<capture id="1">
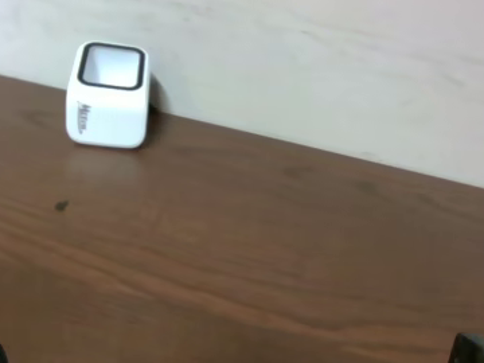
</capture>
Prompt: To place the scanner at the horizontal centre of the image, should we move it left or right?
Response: right

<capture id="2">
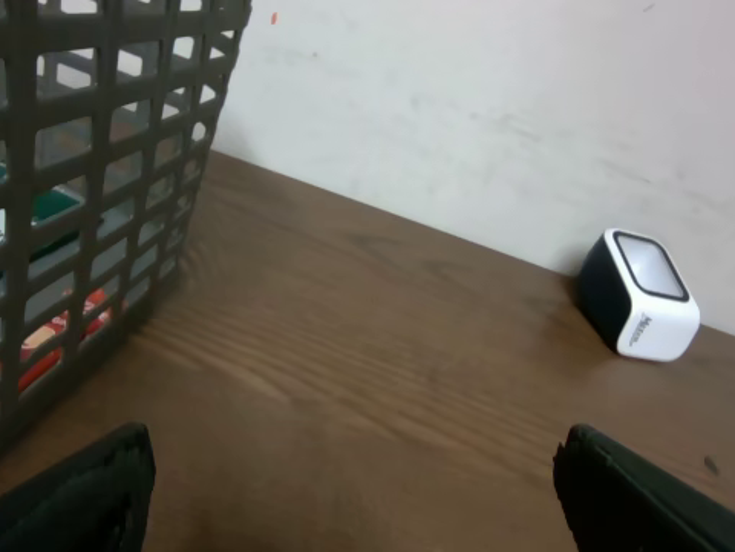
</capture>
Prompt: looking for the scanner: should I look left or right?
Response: right

